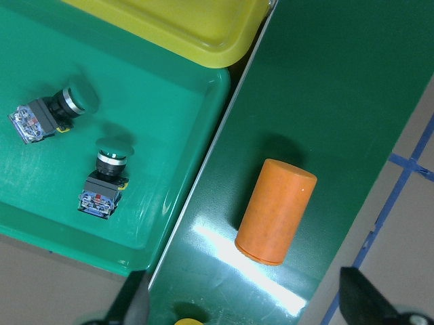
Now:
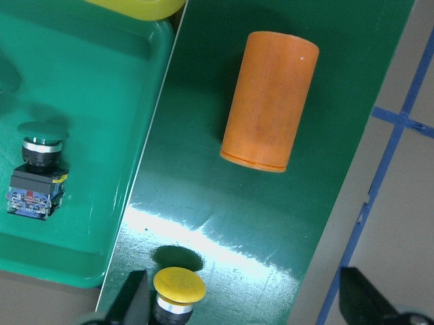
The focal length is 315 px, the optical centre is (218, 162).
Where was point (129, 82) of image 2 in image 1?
[186, 113]
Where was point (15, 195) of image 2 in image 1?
[86, 196]
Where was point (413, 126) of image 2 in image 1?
[420, 171]
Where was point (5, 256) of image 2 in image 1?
[69, 245]
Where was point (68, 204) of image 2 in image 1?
[123, 207]
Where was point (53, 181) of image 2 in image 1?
[118, 188]
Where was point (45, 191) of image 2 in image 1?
[110, 196]
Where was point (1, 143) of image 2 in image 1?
[76, 151]
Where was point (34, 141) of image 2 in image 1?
[107, 155]
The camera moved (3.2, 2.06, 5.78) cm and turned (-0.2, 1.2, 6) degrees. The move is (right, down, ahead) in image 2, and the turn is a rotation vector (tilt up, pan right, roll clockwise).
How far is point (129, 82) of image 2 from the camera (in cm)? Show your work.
Match in image 1: (186, 113)
Lens distortion: small
Corrected for the turn = (186, 113) rotated by (0.2, -1.2, -6) degrees = (174, 116)
Parallax in x = 174 − 129 = 45 px
Pixels from centre = 174 − 218 = -44 px
Depth = (focal length × move right − pixels from centre × move ahead) ÷ parallax = (315 × 3.2 − (-44) × 5.78) ÷ 45 = (1008 − (-254.32)) ÷ 45 = 1262.32 ÷ 45 = 28.1 cm
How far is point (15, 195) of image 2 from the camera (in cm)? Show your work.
Match in image 1: (86, 196)
Lens distortion: small
Corrected for the turn = (86, 196) rotated by (0.2, -1.2, -6) degrees = (83, 209)
Parallax in x = 83 − 15 = 68 px
Pixels from centre = 83 − 218 = -135 px
Depth = (focal length × move right − pixels from centre × move ahead) ÷ parallax = (315 × 3.2 − (-135) × 5.78) ÷ 68 = (1008 − (-780.3)) ÷ 68 = 1788.3 ÷ 68 = 26.3 cm
